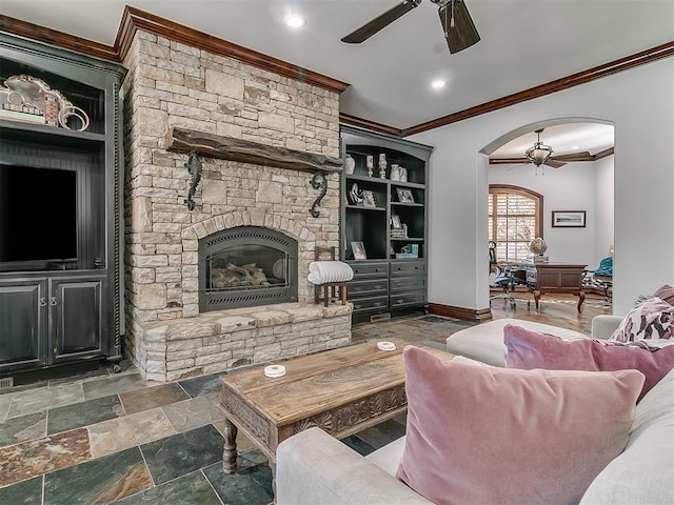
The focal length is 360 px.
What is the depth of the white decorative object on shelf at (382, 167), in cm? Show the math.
Edges: (382, 153), (382, 178)
Physical span ~ 37.5 cm
Span in pixels = 178 - 153 = 25 px
Depth = focal length * physical span / span in pixels = 360 * 37.5 / 25 = 540.0 cm
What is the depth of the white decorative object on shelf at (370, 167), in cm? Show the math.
Edges: (370, 154), (370, 176)
Physical span ~ 32.0 cm
Span in pixels = 176 - 154 = 22 px
Depth = focal length * physical span / span in pixels = 360 * 32.0 / 22 = 523.6 cm
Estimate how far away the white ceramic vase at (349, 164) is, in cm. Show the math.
Edges: (349, 154), (349, 174)
Physical span ~ 28.2 cm
Span in pixels = 174 - 154 = 20 px
Depth = focal length * physical span / span in pixels = 360 * 28.2 / 20 = 507.6 cm
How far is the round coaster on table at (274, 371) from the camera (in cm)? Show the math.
Edges: (263, 371), (286, 371)
Physical span ~ 11.2 cm
Span in pixels = 286 - 263 = 23 px
Depth = focal length * physical span / span in pixels = 360 * 11.2 / 23 = 175.3 cm
